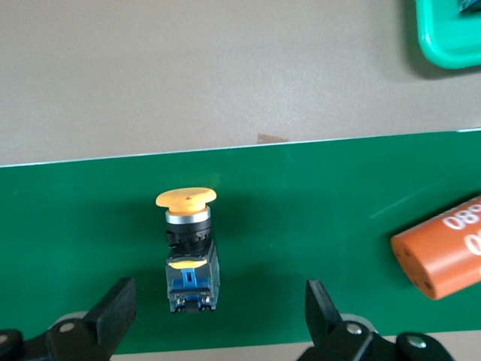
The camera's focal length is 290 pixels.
Q1. If the camera pans right, will the orange cylinder at (438, 252) drift toward the middle of the frame?
A1. yes

Q2. Bucketing x into two bins where bin 0 is the left half, which does the orange cylinder at (438, 252) fall in, column 1 or column 0?
A2. column 1

